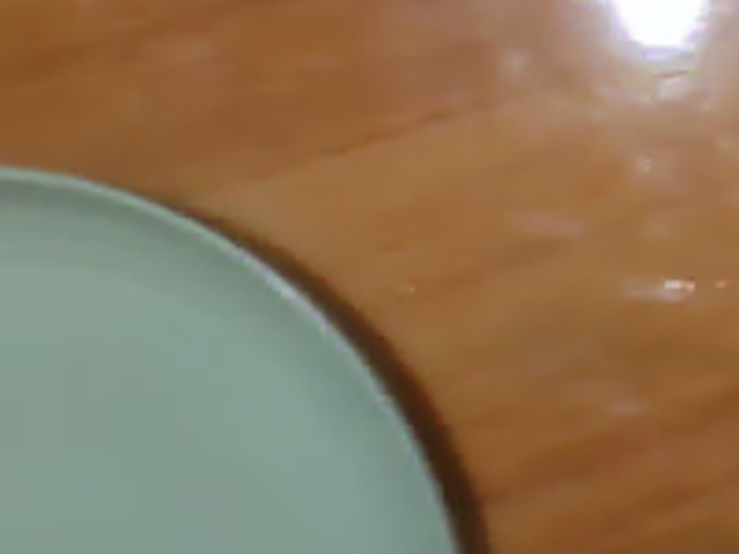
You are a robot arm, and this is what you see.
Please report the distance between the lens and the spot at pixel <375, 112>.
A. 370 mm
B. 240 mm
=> A.
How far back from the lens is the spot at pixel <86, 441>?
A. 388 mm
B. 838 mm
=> A.
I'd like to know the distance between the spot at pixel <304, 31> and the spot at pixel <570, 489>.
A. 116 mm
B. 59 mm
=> A.
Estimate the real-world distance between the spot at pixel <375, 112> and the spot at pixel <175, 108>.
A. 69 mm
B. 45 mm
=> B.
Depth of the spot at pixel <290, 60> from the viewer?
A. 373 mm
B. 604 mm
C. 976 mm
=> A.
